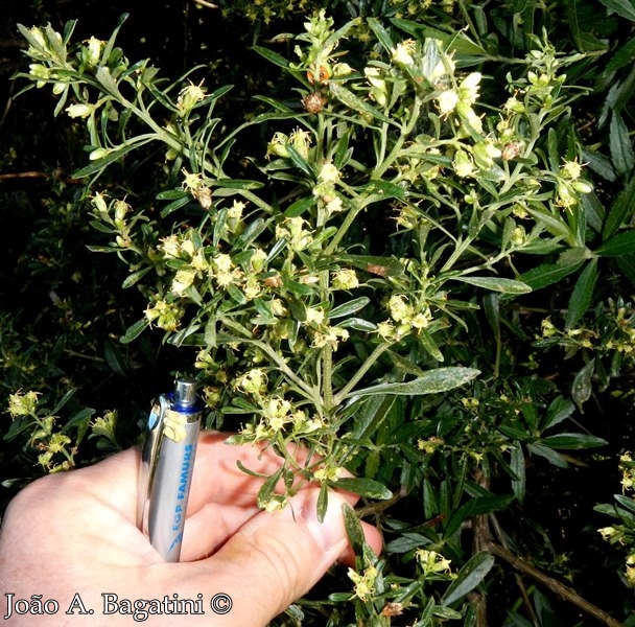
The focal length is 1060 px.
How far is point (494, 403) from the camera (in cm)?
47.1
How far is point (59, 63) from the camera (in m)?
0.32
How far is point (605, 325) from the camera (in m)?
0.46
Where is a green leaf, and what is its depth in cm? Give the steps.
Pixel: (424, 382)
Edge pixels: (347, 396), (479, 373)
Span in the image = sqrt((479 - 347)**2 + (396 - 373)**2) = 134 px
Real span ~ 4.5 cm
Distance from the camera = focal length * real span / span in the image = 1060 * 4.5 / 134 = 35.6 cm
